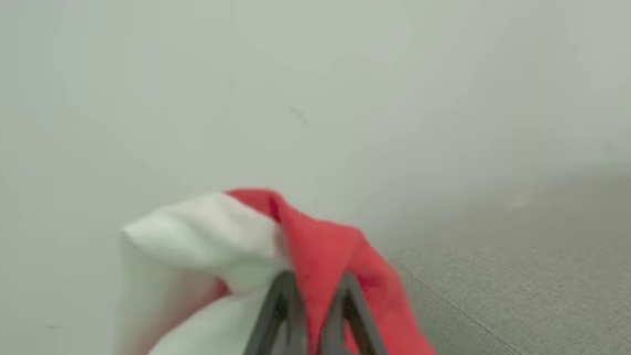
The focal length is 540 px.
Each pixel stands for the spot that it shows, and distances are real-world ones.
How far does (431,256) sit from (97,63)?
432 mm

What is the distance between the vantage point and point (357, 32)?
2.528ft

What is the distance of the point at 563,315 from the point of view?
1.713 ft

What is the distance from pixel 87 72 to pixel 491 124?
70.4cm

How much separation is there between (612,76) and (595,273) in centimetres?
75.9

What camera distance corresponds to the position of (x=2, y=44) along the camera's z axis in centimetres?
53.7

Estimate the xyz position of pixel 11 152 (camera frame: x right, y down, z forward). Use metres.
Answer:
(-0.325, -0.027, 0.573)

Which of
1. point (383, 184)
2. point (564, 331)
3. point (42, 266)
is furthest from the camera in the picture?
point (383, 184)

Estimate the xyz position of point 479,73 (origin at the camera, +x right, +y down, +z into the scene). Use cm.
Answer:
(27.6, -17.3, 93.8)

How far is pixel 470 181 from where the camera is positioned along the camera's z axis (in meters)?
1.040

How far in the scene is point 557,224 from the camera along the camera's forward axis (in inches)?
26.71

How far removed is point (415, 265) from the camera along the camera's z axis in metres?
0.625

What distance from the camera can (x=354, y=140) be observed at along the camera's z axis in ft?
2.746

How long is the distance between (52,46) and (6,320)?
33.1cm

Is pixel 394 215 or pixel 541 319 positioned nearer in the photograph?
pixel 541 319

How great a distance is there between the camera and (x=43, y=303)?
0.648 meters

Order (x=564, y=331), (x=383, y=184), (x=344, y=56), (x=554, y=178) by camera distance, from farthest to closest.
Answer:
(x=554, y=178) → (x=383, y=184) → (x=344, y=56) → (x=564, y=331)

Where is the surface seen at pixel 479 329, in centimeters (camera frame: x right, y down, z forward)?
(16.7, 15.3, 53.4)

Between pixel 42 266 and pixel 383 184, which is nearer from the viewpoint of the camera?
pixel 42 266

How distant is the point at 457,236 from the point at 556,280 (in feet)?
0.432

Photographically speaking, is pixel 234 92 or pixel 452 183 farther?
pixel 452 183

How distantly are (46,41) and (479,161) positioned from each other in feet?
2.487

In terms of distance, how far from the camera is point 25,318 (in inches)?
25.22
